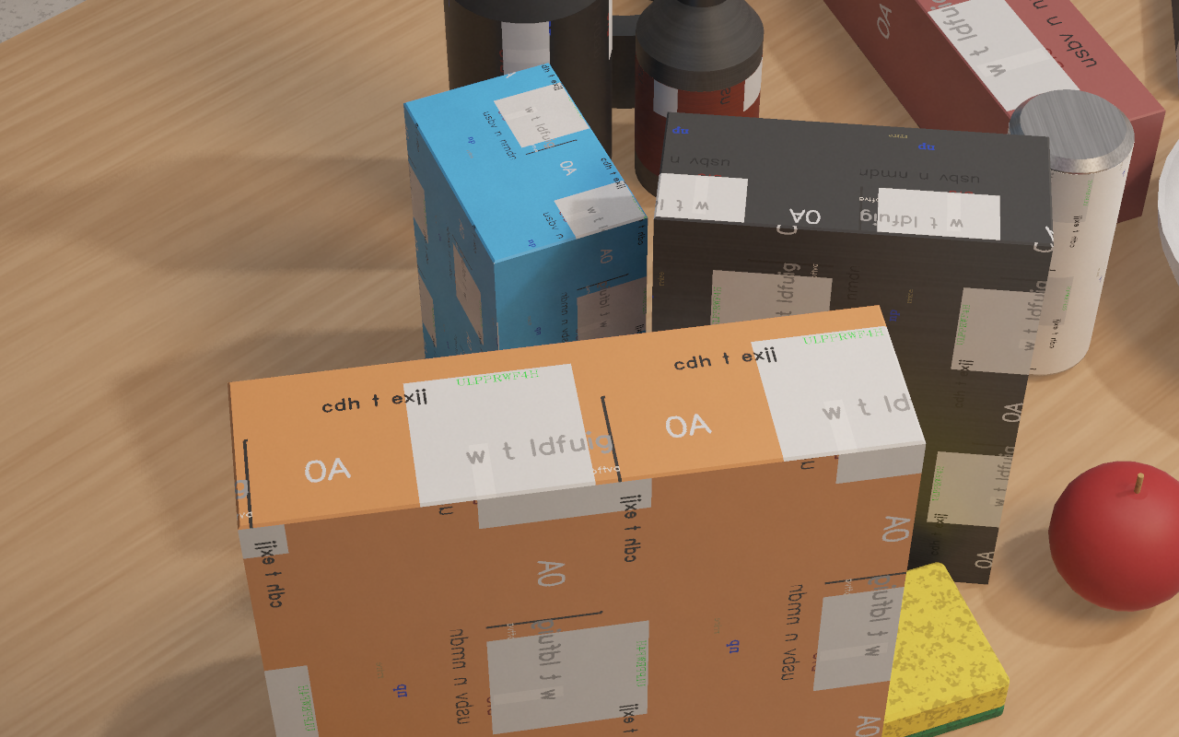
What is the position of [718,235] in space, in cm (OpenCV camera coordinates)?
(4.8, -4.9, 86.1)

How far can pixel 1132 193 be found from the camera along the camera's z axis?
3.717 ft

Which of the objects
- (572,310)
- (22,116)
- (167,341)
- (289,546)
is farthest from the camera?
(22,116)

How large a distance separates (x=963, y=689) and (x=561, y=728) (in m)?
0.236

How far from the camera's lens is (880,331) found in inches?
27.86

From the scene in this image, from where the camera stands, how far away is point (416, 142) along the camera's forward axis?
3.173ft

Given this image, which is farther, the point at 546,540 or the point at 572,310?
the point at 572,310

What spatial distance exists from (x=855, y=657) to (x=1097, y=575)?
0.774ft

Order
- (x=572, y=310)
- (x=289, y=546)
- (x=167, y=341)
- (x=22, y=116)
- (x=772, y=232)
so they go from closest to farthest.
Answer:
(x=289, y=546), (x=772, y=232), (x=572, y=310), (x=167, y=341), (x=22, y=116)

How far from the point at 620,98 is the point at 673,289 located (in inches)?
13.22

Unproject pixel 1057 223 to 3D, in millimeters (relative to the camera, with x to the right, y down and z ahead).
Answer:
(201, -62, 1002)

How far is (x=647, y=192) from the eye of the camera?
3.818ft

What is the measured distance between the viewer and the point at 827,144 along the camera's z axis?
88.5 cm

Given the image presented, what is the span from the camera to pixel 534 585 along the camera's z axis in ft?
2.291

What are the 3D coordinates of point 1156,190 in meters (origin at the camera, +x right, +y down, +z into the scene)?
(0.282, -0.089, 1.162)

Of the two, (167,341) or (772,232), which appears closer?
(772,232)

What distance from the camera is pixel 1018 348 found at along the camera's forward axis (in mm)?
888

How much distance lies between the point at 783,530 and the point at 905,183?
216 mm

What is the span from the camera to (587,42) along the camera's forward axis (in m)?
1.040

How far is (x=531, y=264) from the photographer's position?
35.97 inches

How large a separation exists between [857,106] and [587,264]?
1.071 feet

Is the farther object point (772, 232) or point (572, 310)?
point (572, 310)

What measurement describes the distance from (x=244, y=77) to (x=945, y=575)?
18.91 inches
